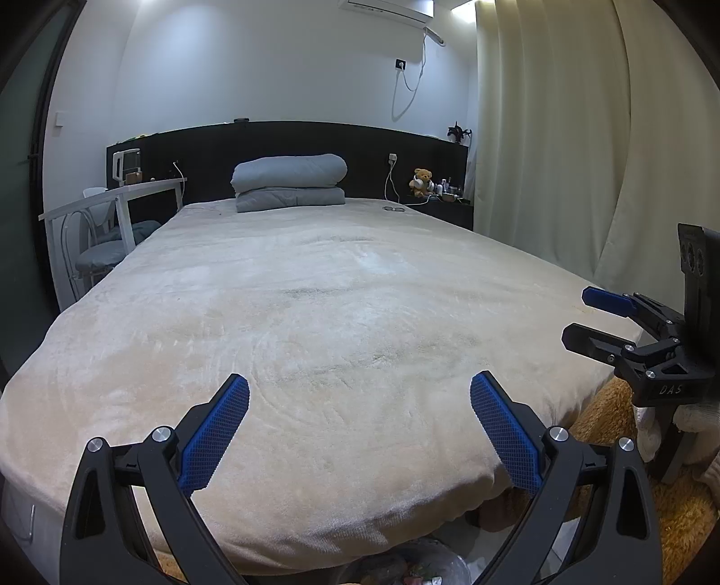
1. Please tell me whether pixel x=145, y=177 or pixel x=245, y=225 is farther from the camera.
pixel x=145, y=177
2. Guess how far pixel x=196, y=147 is from the lens. Report lengths in meters. Leave out the unit.
1.46
3. Out of pixel x=463, y=135 and pixel x=314, y=154, which one is the farther away?
pixel x=463, y=135
4. Depth estimate for pixel x=431, y=234, please. Report lengths in meters. Leave out the unit.
1.06
5. Work out how far pixel x=479, y=74 is from the camera's viewpoint. Report lengths in meters. Leave out the unit.
1.56
